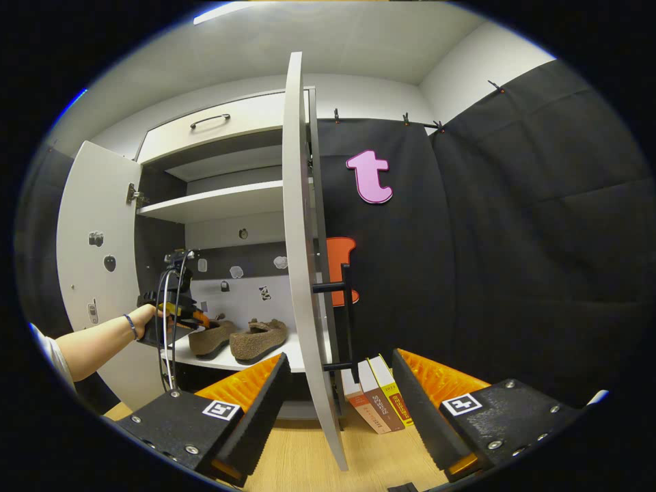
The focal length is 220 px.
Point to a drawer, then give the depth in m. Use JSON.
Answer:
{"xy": [212, 126], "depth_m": 0.431}

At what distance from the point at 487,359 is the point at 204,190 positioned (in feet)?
4.502

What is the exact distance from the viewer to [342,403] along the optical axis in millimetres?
390

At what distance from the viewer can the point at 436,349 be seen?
0.796 m

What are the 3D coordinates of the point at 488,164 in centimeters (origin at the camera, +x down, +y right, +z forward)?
(-39.5, 66.2, 66.9)

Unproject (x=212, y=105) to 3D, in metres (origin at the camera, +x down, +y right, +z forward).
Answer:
(-0.463, -0.339, 0.439)

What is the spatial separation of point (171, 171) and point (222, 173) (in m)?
0.198

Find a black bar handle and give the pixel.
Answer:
(350,318)

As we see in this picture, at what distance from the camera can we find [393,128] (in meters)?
0.932

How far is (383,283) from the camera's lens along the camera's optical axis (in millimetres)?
824

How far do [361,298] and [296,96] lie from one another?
0.778 meters

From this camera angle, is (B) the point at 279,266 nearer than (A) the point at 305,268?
No

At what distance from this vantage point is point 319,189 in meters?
0.411

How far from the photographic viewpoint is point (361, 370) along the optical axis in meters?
0.472

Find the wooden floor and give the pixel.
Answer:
[308, 465]

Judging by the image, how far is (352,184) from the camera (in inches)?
33.86

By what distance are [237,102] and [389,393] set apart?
925mm

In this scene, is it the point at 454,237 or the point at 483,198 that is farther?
the point at 454,237

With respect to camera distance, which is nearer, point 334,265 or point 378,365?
point 378,365

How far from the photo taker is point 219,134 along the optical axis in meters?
0.430
